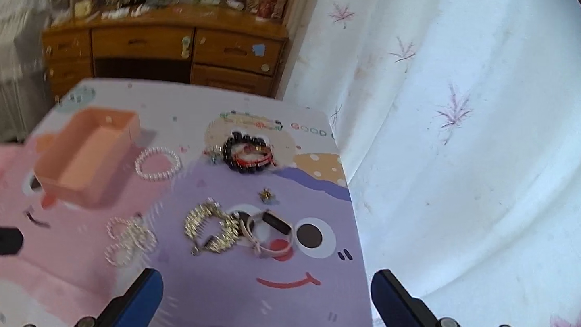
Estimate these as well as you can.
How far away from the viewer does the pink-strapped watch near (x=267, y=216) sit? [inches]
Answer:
Somewhere near 13in.
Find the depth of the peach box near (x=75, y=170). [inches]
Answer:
I'd estimate 12in.
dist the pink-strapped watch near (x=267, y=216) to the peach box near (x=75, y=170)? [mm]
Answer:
~322mm
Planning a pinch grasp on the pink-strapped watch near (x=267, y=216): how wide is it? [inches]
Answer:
I'd put it at 2in.
